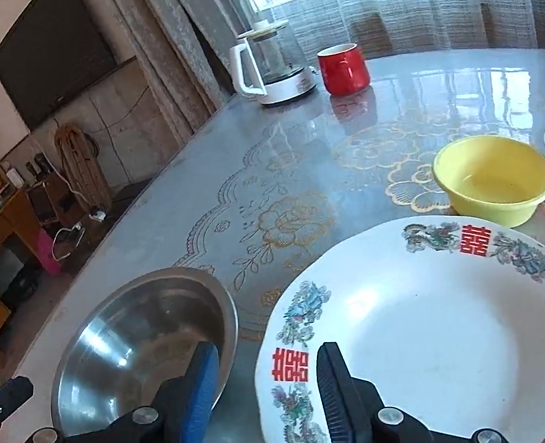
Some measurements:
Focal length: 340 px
Not the pixel distance, the real one: how far is the yellow bowl at pixel <493, 181> from the point at <23, 438>? Roughly is fine. 23 in
Need depth of the white plate at pixel <435, 355> from the camera. Roughly is fine. 7 in
Please determine whether the point at <76, 126> is closer to the camera than the yellow bowl at pixel <493, 181>. Reply YES or NO. NO
What distance separates the point at <78, 45> from the camera? Roughly is fine. 49 in
